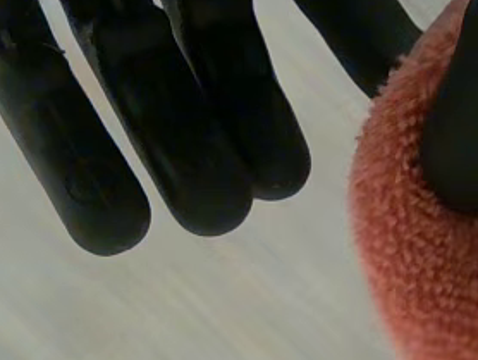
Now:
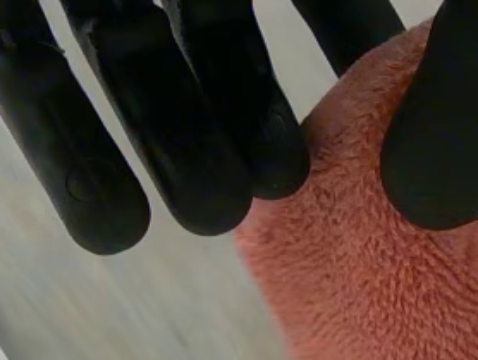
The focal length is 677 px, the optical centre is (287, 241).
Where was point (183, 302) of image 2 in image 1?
out of view
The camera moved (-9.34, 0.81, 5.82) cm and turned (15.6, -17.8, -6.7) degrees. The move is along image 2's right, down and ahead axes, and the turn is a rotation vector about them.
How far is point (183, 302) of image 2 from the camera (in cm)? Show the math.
Same point in image 1: out of view, so can't triangulate
Estimated depth ≈ 53.8 cm
